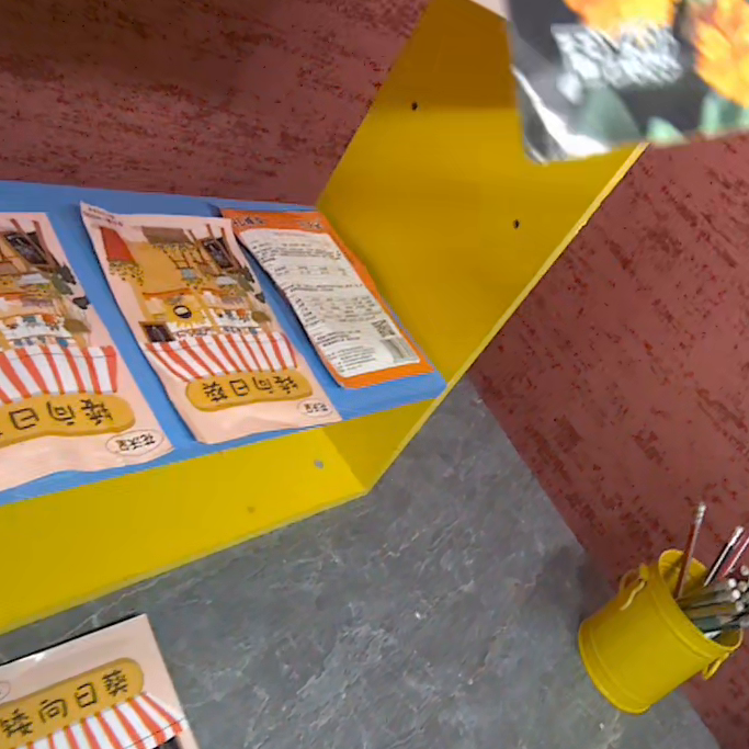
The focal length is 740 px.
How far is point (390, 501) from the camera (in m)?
0.685
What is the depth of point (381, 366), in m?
0.546
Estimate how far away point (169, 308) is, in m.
0.454
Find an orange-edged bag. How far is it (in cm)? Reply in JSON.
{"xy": [361, 340], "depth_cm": 55.1}
